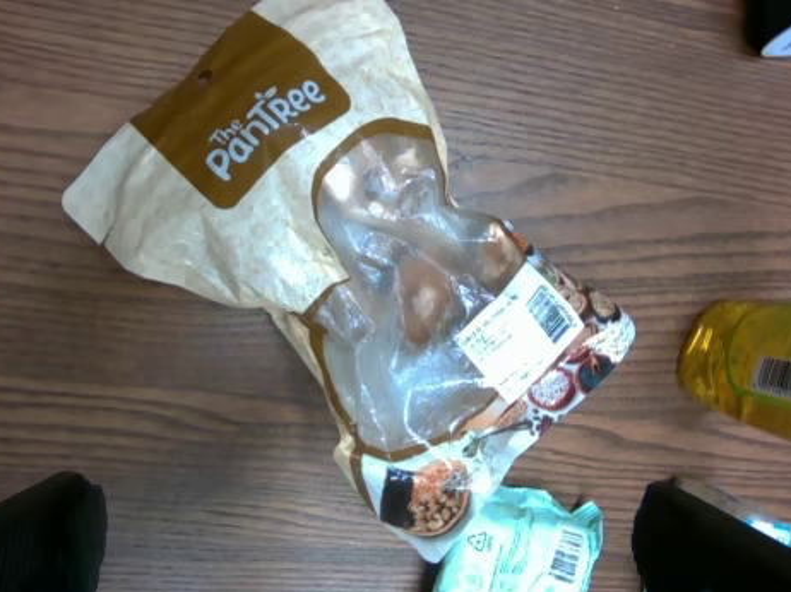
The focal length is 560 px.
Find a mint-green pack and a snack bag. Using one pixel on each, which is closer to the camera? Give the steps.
Mint-green pack: at (524, 553), depth ≈ 25.9 cm
Snack bag: at (262, 197), depth ≈ 20.0 cm
Comparison: 20.0 < 25.9
Answer: snack bag
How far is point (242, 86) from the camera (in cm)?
21.0
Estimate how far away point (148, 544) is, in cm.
25.1
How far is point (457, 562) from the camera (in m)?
0.25
